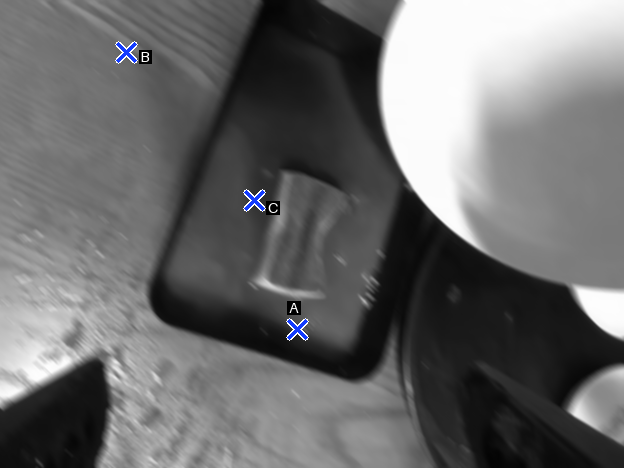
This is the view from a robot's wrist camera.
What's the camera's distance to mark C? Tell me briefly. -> Depth: 34.2 cm.
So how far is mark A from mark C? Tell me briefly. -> I'd say 11.2 cm.
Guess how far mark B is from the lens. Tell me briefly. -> Maybe 31.4 cm.
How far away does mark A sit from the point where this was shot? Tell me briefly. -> It's roughly 35.0 cm from the lens.
